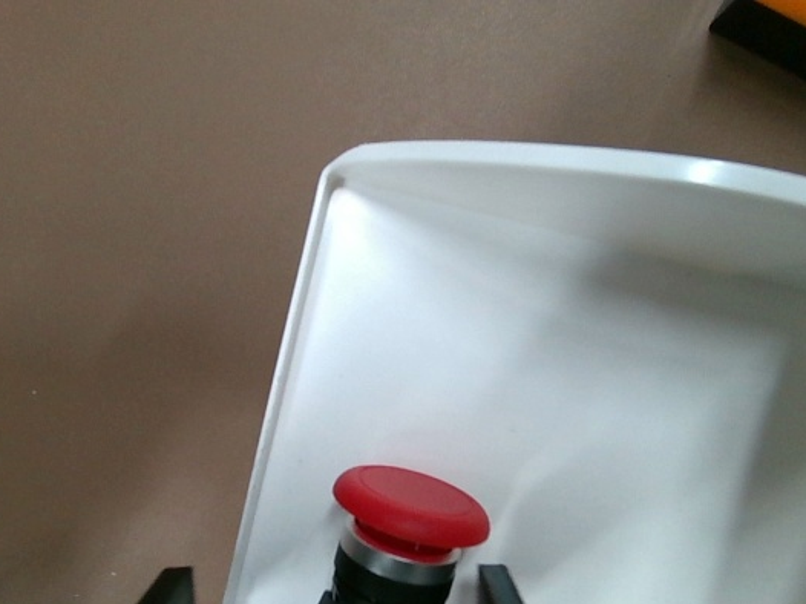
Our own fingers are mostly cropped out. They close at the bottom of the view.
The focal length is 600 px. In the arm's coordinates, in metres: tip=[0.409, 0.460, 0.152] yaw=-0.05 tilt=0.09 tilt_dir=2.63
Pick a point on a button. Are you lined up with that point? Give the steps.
Button: at (408, 571)
Where the gripper would land: (335, 586)
Error right in the picture ≈ 0.020 m
Error up in the picture ≈ 0.014 m
Picture right, in the arm's axes = (cos(yaw), sin(yaw)) = (cos(-0.05), sin(-0.05)) = (0.999, -0.050)
Picture up, in the arm's axes = (-sin(yaw), cos(yaw)) = (0.050, 0.999)
Move = error right × picture right + error up × picture up = 0.020 × (0.999, -0.050) + 0.014 × (0.050, 0.999) = (0.021, 0.013) m
New position = tip + move = (0.409, 0.460) + (0.021, 0.013) = (0.430, 0.473) m
Length of the move = √(0.021² + 0.013²) = 0.025 m
Lined up (within 0.02 m)? 0.025 ≥ 0.02, so no
